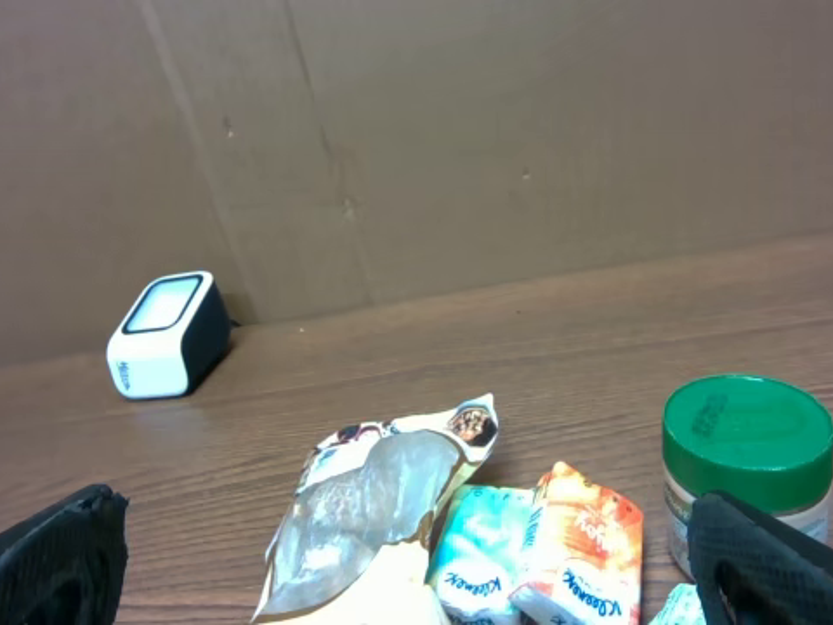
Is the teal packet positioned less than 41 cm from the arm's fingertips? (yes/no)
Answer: yes
